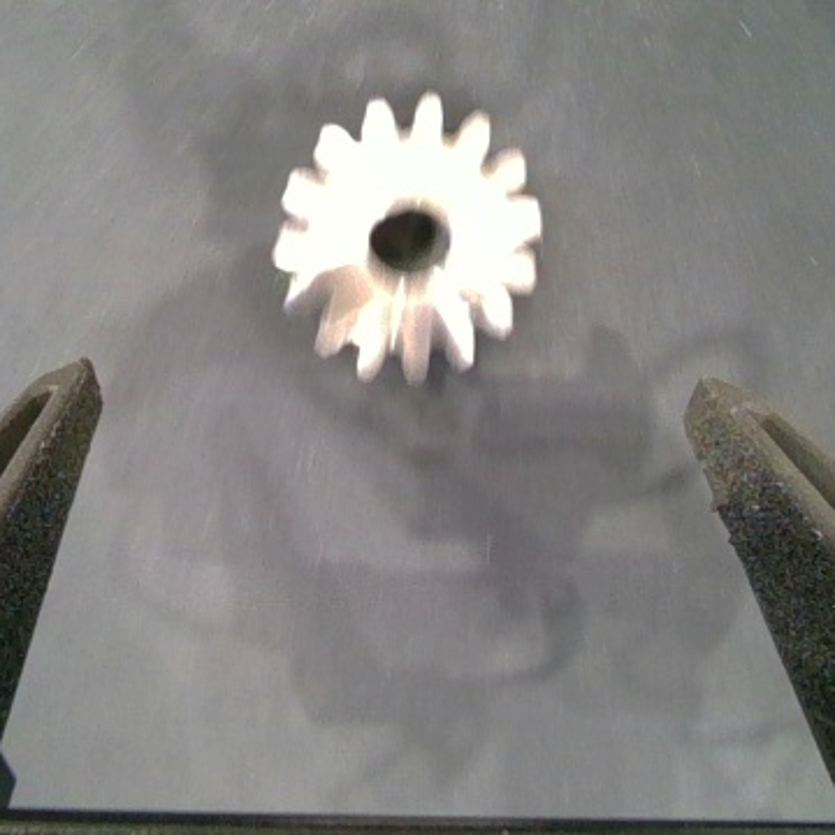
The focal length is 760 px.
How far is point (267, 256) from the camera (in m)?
0.171
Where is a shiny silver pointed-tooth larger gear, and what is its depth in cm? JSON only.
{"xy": [411, 230], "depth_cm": 14.9}
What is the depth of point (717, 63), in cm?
16.0
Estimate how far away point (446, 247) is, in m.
0.143
